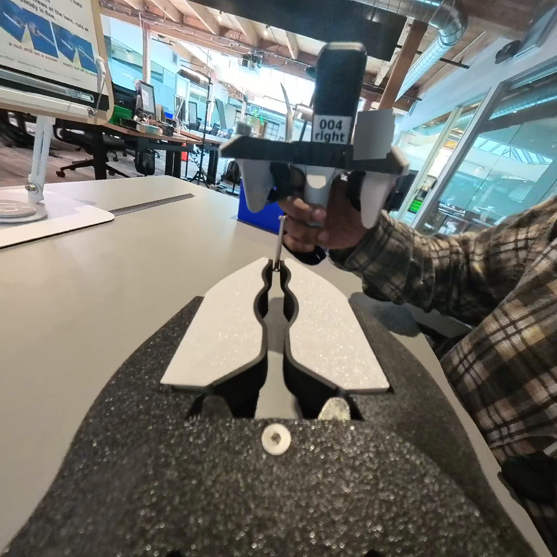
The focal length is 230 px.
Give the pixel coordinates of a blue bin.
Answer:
(260, 215)

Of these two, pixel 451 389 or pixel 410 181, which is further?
pixel 410 181

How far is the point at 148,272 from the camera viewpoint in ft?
1.032

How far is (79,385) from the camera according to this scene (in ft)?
0.569

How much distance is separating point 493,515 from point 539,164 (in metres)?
3.645

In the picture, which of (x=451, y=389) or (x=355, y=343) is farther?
(x=451, y=389)

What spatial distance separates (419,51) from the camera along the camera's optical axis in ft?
13.251

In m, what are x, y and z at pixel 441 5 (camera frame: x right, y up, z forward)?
(1.769, 2.963, 2.537)

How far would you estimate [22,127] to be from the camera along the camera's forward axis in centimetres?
347.6

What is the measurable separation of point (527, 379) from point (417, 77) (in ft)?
18.774

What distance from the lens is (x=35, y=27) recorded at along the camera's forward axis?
27.7 cm

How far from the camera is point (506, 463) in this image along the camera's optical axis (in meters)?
0.209

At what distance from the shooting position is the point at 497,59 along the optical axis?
3.027 m

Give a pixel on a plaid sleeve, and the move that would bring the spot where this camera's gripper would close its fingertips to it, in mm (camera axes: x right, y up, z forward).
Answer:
[452,271], offset (244, 0, 184)

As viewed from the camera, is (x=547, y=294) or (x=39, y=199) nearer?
(x=547, y=294)

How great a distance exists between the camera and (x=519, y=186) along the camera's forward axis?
2461 mm

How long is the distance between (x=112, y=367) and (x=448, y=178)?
459.0cm

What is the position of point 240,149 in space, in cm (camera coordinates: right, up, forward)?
(-2.8, 9.4, 17.1)

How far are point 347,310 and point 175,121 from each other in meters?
3.637
